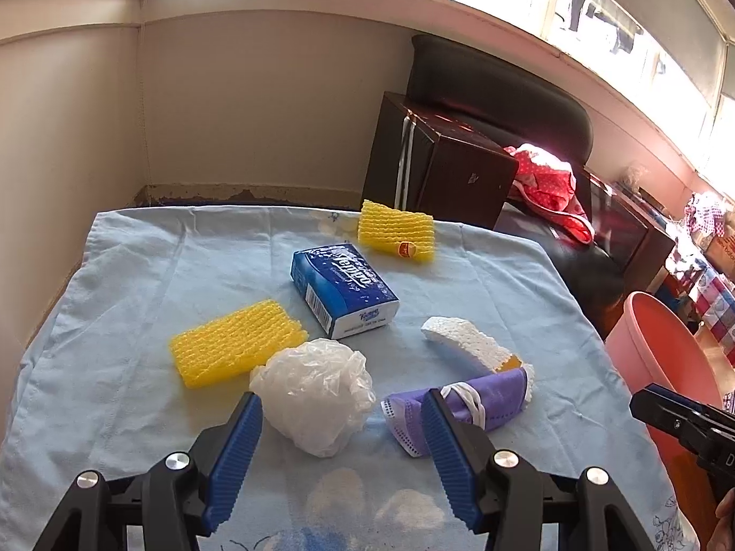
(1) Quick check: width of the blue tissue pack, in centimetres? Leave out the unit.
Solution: 5.6
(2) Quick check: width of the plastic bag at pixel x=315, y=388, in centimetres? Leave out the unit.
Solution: 5.4
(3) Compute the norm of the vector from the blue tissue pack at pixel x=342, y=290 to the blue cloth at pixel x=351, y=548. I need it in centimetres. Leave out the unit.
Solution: 16.1
